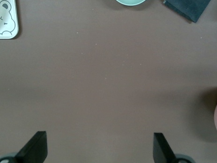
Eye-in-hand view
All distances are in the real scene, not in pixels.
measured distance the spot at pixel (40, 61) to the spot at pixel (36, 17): 13.5 centimetres
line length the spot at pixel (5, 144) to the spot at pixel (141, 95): 51.7 centimetres
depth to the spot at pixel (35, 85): 59.8 centimetres
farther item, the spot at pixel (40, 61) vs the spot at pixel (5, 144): the spot at pixel (5, 144)
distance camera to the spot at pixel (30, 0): 52.2 centimetres
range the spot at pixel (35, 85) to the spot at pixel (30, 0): 26.3 centimetres
